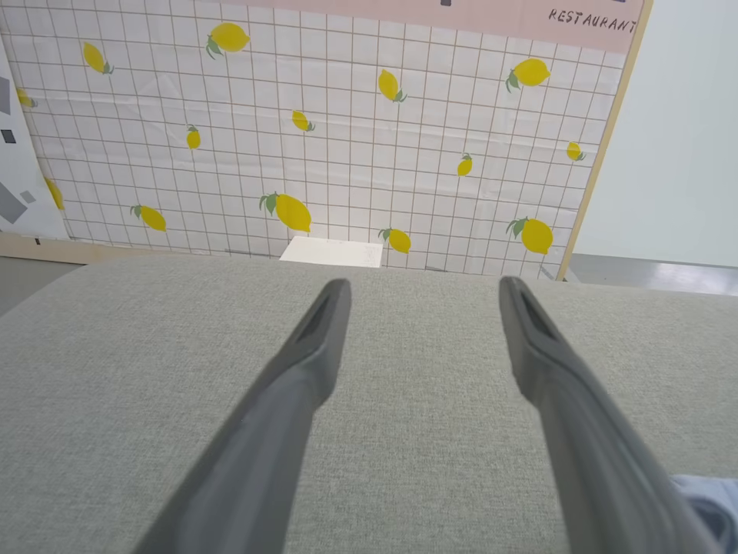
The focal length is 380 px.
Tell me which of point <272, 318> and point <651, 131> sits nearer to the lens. point <272, 318>
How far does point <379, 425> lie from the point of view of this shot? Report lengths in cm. 23 cm
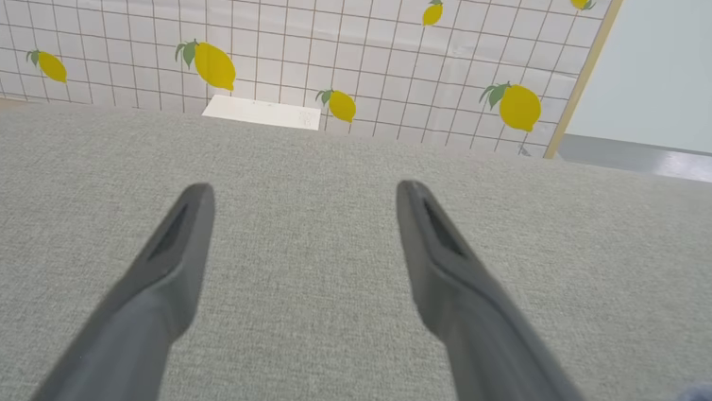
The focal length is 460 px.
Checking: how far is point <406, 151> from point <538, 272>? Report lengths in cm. 15 cm
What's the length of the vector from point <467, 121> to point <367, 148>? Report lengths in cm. 59 cm
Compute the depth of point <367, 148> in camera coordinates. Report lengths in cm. 38 cm
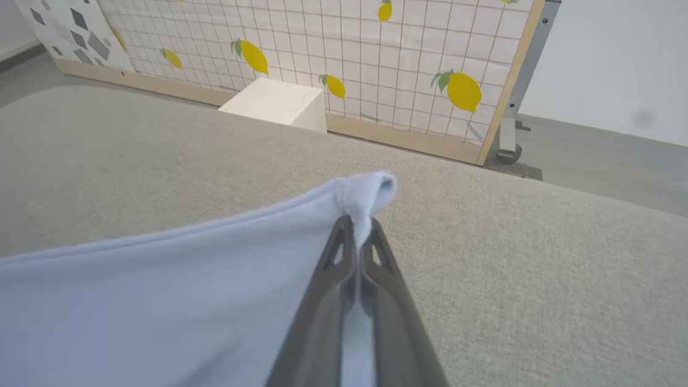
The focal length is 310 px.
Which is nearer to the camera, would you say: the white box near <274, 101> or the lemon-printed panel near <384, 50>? the lemon-printed panel
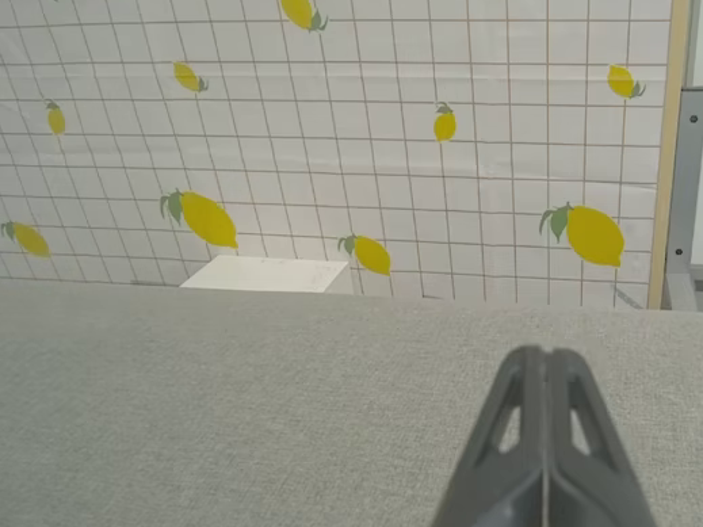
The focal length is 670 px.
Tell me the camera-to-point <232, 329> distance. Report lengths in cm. 46 cm
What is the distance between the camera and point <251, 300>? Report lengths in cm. 50 cm
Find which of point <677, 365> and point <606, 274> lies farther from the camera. point <606, 274>
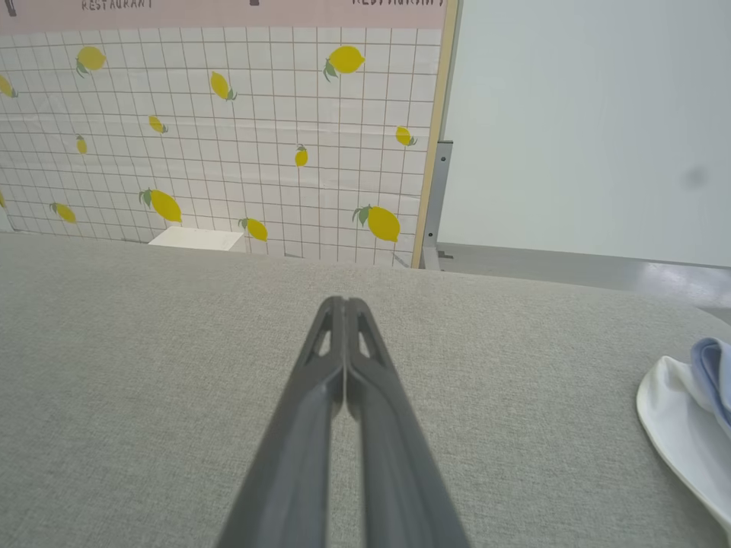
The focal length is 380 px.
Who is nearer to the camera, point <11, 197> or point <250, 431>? point <250, 431>
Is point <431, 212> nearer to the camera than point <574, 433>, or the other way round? point <574, 433>
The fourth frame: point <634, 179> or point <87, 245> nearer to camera point <634, 179>
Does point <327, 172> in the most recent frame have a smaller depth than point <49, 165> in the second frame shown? no
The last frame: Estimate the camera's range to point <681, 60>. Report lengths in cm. 84 cm
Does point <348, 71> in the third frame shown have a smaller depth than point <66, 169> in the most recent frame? yes
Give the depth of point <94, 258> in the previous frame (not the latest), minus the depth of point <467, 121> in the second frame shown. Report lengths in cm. 31 cm
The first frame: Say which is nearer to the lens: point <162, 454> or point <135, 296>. point <162, 454>
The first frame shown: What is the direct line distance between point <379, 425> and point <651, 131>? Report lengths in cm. 105 cm
